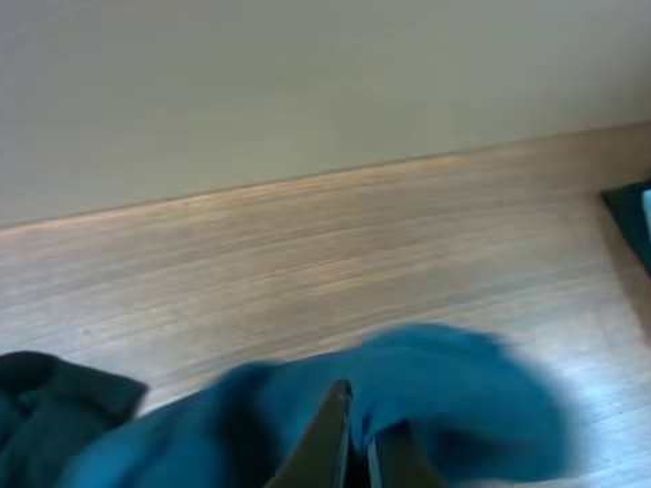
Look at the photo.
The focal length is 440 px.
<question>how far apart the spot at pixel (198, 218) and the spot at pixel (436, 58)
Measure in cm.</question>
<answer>My estimate is 34.9cm.</answer>
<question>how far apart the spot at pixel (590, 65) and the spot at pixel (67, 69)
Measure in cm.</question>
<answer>My estimate is 61.0cm.</answer>
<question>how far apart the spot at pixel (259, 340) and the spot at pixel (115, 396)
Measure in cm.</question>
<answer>My estimate is 14.9cm.</answer>
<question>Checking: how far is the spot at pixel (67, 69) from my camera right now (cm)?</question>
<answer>40.1cm, roughly.</answer>
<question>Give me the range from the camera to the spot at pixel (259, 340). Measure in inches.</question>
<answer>Looks like 19.8in.</answer>
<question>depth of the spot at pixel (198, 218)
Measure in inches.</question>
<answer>22.8in or so.</answer>
